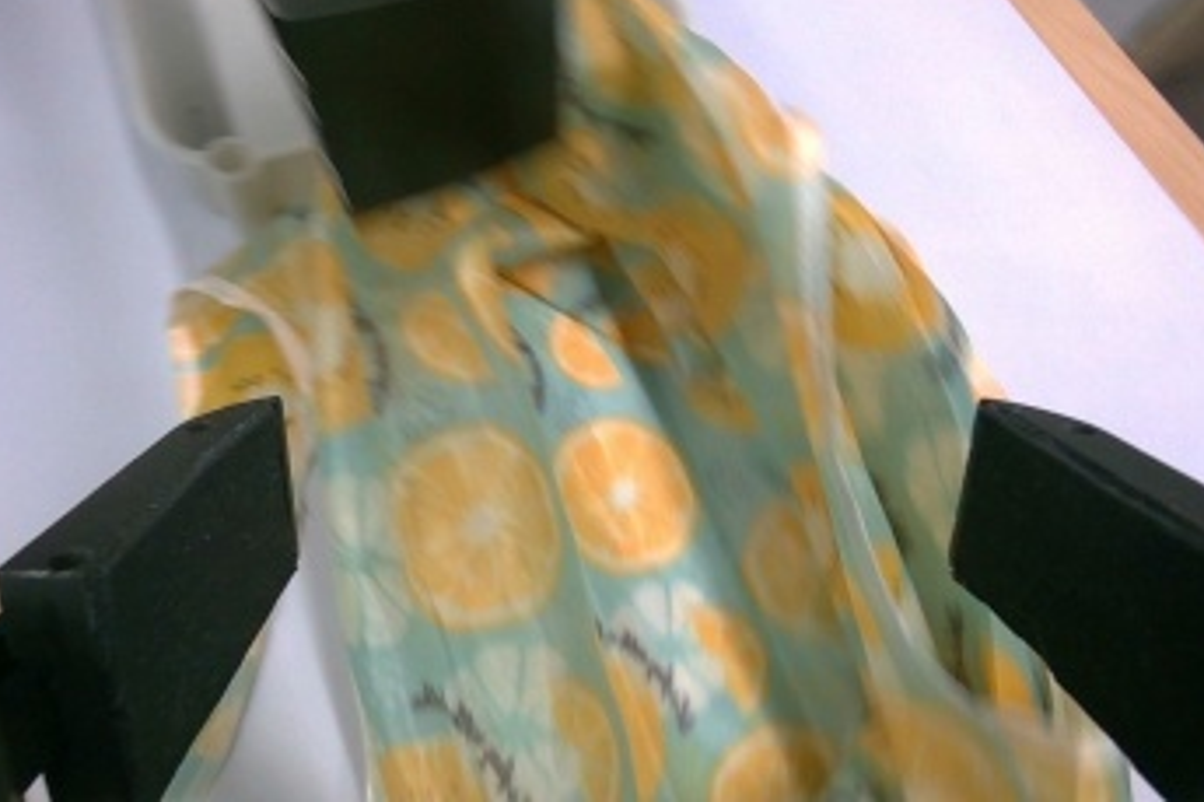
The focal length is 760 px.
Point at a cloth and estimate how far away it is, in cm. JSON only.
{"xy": [614, 358], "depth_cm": 27.7}
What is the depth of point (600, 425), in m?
0.27
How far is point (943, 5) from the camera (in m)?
0.39
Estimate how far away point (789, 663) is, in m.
0.24
